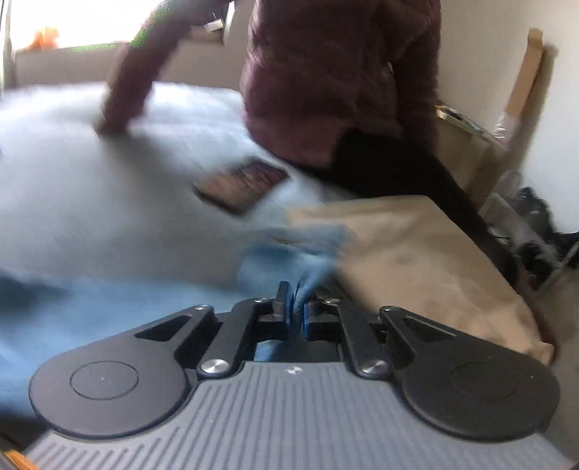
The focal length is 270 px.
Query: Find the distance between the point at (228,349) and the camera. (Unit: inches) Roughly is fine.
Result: about 3 in
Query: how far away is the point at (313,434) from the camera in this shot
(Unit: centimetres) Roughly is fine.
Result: about 4 cm
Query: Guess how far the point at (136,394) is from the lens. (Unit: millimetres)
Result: about 45 mm
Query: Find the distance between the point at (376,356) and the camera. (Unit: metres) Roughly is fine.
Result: about 0.06 m
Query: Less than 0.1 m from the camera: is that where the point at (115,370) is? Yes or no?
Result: yes
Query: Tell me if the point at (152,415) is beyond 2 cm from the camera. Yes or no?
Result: yes
